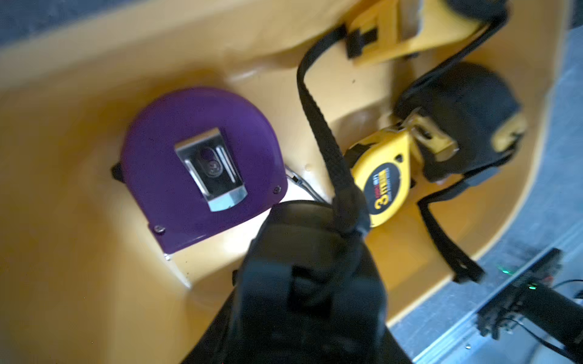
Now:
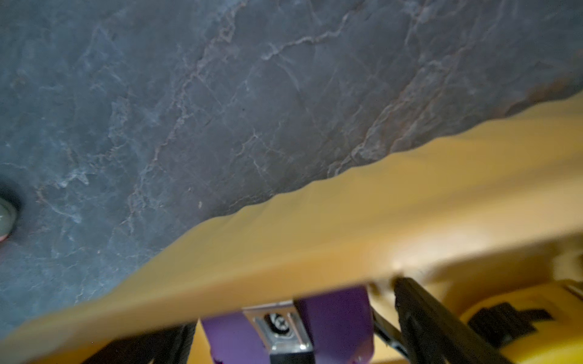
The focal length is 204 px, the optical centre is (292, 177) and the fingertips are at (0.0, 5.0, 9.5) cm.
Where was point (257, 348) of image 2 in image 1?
[196, 201]
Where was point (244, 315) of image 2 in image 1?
[177, 156]
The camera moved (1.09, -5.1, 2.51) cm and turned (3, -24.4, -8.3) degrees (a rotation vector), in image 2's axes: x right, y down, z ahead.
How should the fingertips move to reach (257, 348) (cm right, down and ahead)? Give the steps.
Match in image 1: (196, 201)
Lens distortion: small
Corrected for the turn = (196, 201) rotated by (-3, 24.4, 8.3) degrees = (286, 202)
Shift in y = 202 - 348 = -146 px
Pixels from centre = 202 - 177 = 25 px
Depth = (focal length * move down - pixels from centre * move ahead) / shift = (204 * (-5.1) - 25 * 2.51) / (-146) = (-1040.4 - 62.75) / (-146) = -1103.15 / (-146) = 7.6 cm
Right of the camera ~ -1.3 cm
Down from the camera ~ 6.0 cm
Offset = (right, down, depth) - fingertips = (-1.3, 6.0, 7.6) - (0.0, 5.0, 9.5) = (-1.3, 1.0, -1.9) cm
Between the fingers? yes
